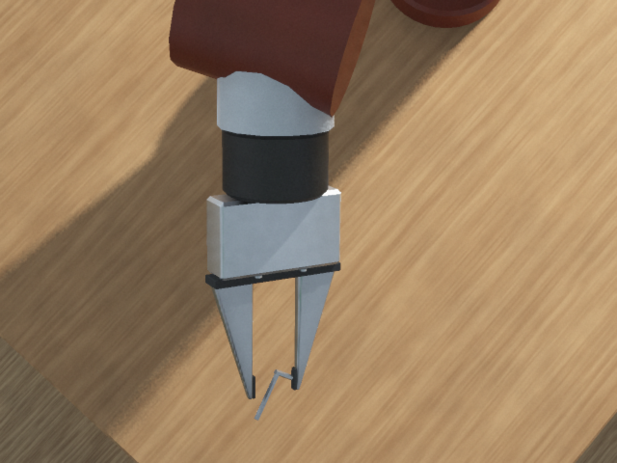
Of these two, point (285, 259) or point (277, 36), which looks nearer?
point (277, 36)

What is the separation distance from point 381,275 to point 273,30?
43.3 centimetres

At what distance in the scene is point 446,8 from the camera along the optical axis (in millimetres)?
1098

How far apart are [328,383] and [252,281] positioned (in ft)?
1.042

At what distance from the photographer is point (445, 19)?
3.634 feet

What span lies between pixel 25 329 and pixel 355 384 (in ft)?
1.022

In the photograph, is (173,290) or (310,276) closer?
(310,276)

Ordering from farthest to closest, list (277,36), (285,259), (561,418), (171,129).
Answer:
(171,129) > (561,418) > (285,259) > (277,36)

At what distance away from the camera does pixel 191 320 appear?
1.062 m

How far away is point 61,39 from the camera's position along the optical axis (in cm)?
113.1

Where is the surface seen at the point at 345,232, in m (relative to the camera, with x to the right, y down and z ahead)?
(0.035, 0.001, 1.081)

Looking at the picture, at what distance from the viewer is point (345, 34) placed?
0.673m

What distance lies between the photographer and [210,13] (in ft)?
2.239

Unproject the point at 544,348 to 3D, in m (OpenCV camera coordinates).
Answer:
(0.218, 0.108, 1.053)

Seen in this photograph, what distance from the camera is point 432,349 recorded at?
1.053 m

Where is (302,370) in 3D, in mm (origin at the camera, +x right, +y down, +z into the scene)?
(-4, 98, 796)

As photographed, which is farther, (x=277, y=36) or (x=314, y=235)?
(x=314, y=235)

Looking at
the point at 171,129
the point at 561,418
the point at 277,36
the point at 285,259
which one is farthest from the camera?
the point at 171,129

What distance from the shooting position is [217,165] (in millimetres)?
1098

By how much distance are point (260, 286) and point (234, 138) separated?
0.365 m

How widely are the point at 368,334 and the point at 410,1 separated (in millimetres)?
324

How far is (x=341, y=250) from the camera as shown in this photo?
3.533 ft

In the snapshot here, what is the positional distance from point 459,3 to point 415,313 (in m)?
0.303
